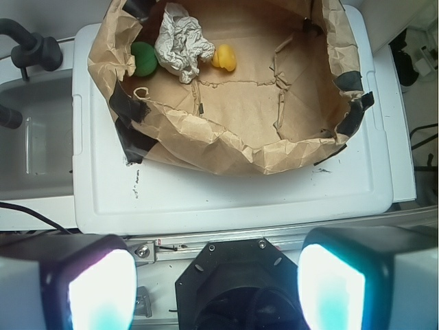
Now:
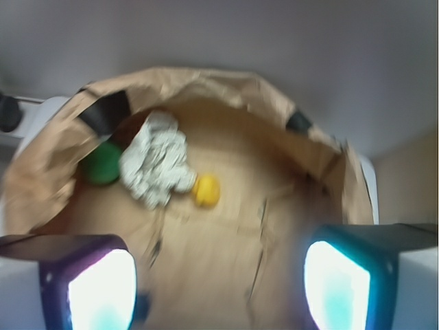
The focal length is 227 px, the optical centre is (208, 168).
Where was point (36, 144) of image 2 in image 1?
[103, 32]
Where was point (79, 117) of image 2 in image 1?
[124, 8]
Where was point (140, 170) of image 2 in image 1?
[172, 51]
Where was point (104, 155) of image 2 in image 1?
[142, 50]
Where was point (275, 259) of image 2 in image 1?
[290, 96]
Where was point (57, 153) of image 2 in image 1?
[118, 36]
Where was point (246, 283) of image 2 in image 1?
[272, 118]
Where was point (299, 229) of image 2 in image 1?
[305, 70]
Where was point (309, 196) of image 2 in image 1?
[308, 43]
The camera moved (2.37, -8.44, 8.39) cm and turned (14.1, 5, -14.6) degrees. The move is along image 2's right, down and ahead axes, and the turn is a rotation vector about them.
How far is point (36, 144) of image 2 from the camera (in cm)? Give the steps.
Same point in image 1: (103, 32)
Lens distortion: too large to triangulate
Estimated depth ≈ 14.2 cm
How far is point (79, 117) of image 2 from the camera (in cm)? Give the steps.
Same point in image 1: (124, 8)
Lens distortion: too large to triangulate
Estimated depth ≈ 15.2 cm
